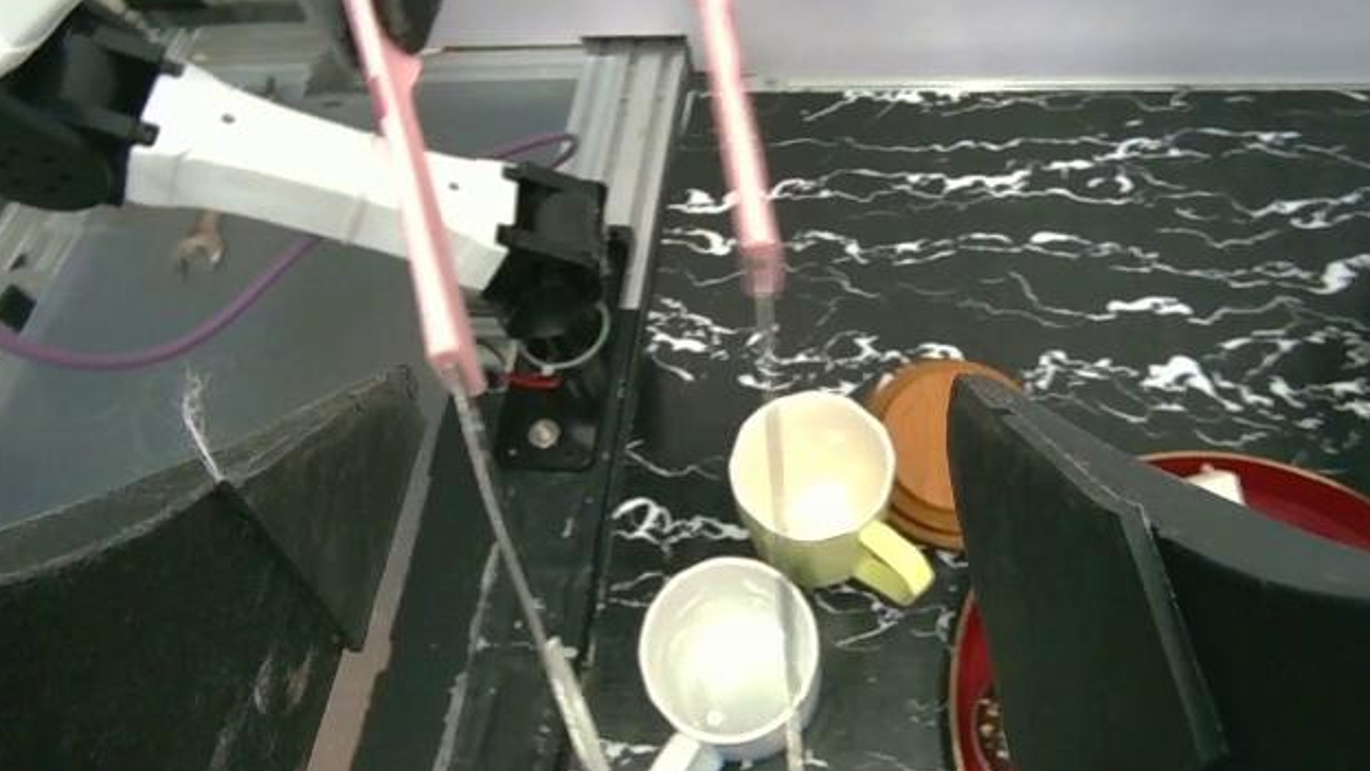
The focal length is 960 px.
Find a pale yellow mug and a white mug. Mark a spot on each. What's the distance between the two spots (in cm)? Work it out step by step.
Pale yellow mug: at (822, 537), depth ≈ 46.2 cm
White mug: at (712, 638), depth ≈ 49.2 cm
Gap in the image plane ≈ 8.1 cm
Depth gap = 49.2 − 46.2 = 3.0 cm
Straight-line distance = √(gap in the image plane² + depth gap²) = √(8.1² + 3.0²) = 8.6 cm
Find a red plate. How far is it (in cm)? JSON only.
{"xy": [1287, 493], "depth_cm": 54.5}
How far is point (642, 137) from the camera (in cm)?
78.6
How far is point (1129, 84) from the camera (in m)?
0.756
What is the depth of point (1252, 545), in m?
0.078
